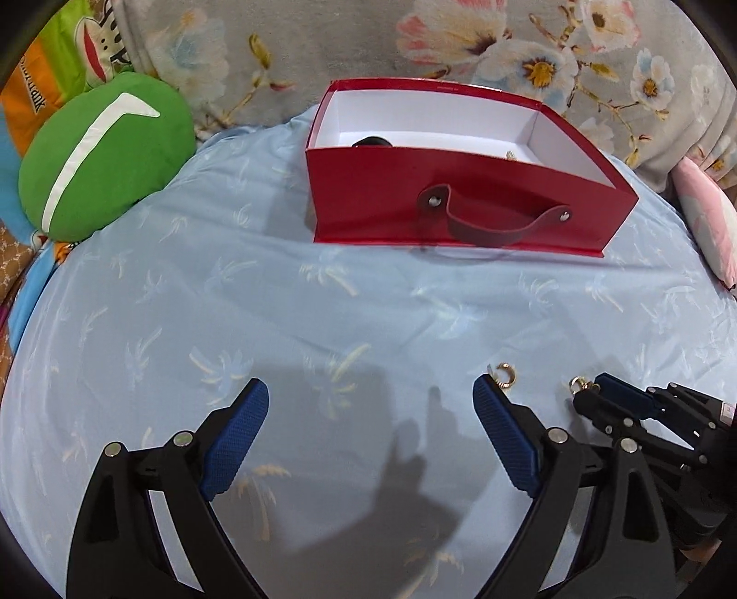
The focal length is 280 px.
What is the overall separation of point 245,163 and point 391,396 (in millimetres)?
338

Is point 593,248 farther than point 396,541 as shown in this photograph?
Yes

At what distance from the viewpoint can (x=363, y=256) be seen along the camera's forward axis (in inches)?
9.00

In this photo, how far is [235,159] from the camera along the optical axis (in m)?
0.33

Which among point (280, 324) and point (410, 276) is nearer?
point (280, 324)

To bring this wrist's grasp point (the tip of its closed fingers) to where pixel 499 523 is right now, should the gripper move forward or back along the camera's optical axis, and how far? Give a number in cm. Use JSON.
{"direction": "back", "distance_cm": 2.4}

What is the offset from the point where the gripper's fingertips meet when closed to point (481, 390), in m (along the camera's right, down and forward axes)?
(0.046, 0.002, -0.026)

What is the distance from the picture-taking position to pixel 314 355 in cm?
17.5

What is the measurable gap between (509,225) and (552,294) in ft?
0.24

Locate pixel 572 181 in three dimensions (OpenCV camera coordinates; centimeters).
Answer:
(17.0, -9.8, 17.7)

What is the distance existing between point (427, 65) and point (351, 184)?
0.35 meters

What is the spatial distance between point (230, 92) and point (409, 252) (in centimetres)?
43.9

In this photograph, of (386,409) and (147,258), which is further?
(147,258)

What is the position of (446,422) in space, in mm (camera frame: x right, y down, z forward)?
(45, 71, 149)

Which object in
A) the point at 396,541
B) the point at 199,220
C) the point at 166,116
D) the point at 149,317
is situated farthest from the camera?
the point at 166,116

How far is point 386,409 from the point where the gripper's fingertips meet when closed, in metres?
0.04

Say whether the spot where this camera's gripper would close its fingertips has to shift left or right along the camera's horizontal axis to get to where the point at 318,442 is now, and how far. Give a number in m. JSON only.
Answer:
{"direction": "left", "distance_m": 0.027}

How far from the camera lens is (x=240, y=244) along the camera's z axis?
24.2 centimetres

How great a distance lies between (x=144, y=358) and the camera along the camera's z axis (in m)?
0.17

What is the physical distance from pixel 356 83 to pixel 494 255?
299 millimetres

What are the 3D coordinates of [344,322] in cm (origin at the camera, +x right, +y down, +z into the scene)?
(-1.6, 1.6, 19.1)

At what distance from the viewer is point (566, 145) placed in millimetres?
278

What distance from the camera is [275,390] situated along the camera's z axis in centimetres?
16.0

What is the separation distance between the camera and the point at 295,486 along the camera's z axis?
0.407 feet

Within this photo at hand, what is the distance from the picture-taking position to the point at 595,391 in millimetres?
133

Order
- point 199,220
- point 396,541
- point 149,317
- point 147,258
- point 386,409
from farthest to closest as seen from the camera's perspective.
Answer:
point 199,220 → point 147,258 → point 149,317 → point 386,409 → point 396,541

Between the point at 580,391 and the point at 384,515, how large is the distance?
0.15 metres
